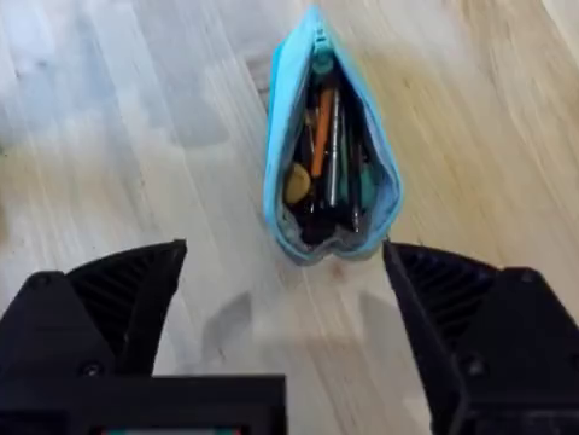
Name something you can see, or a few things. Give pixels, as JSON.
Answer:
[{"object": "bag", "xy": [278, 121]}]

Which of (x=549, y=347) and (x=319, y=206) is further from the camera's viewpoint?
(x=319, y=206)

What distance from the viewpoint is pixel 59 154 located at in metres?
0.436

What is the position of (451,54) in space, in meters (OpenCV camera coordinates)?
(0.168, -0.169, 0.459)

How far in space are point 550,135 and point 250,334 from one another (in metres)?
0.351

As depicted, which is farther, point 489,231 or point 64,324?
point 489,231

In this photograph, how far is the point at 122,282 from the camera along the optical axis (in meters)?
0.152

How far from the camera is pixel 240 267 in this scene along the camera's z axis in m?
0.414

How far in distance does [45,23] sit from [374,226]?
409 millimetres

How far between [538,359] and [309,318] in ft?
0.995

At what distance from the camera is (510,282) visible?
0.455 feet

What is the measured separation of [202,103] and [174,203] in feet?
0.352

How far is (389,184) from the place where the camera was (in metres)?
0.342

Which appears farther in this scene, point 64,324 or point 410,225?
point 410,225

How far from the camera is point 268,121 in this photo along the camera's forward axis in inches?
17.28

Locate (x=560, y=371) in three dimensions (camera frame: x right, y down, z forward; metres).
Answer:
(0.065, 0.037, 0.108)

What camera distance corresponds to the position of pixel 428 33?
1.521 feet

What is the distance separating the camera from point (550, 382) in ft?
0.345
